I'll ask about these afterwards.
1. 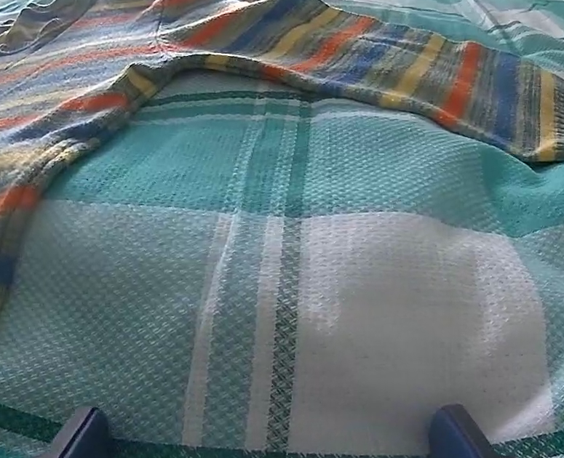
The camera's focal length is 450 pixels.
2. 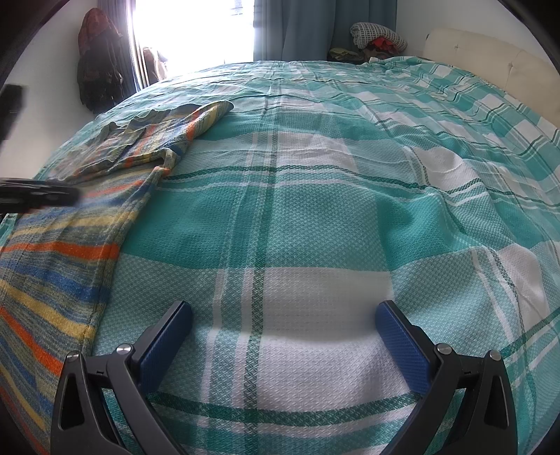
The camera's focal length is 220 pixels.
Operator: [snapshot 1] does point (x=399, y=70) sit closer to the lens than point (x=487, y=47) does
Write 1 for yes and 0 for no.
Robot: 1
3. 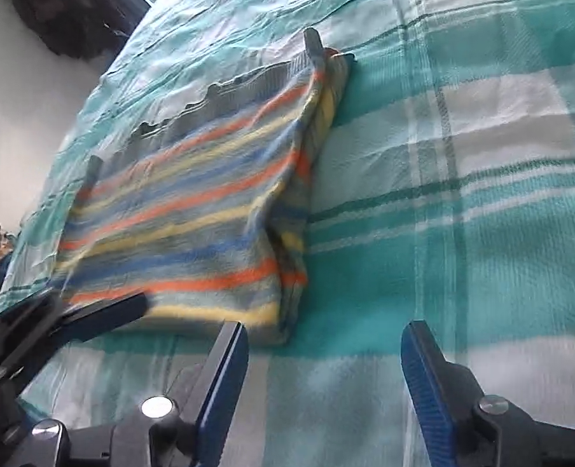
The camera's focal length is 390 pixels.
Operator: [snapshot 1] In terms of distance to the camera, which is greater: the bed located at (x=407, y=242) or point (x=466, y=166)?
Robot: Point (x=466, y=166).
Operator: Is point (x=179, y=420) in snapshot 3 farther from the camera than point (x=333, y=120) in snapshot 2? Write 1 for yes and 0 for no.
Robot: 0
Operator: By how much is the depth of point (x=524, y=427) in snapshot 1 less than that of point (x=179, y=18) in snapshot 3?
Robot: 0.680 m.
